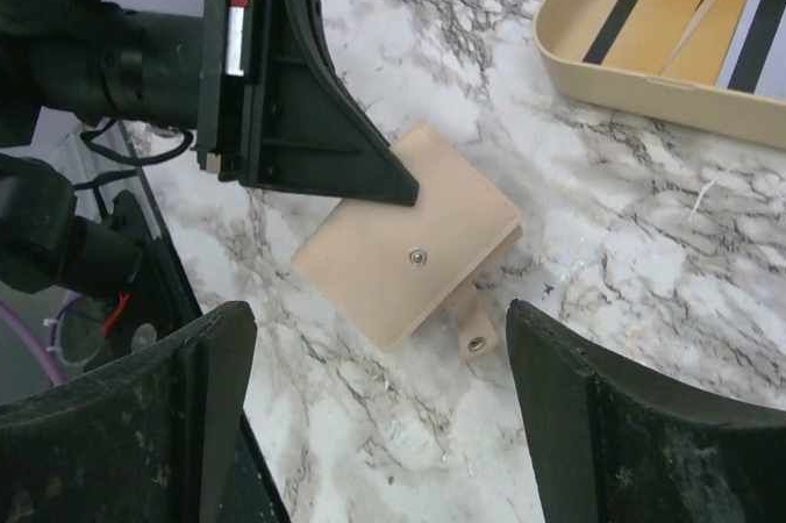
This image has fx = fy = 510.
The approach-axis offset between the TCP and the card holder at x=391, y=258 is 3.2 inches.
Lining my fingers up with the tan tray at x=785, y=124 takes a sideways move of 7.4 inches right.
The off-center distance of the card holder at x=391, y=258 from the gripper centerline is 0.1 inches right.
Along the tool axis, the tan tray at x=785, y=124 sits beyond the tool tip by 4.4 inches.
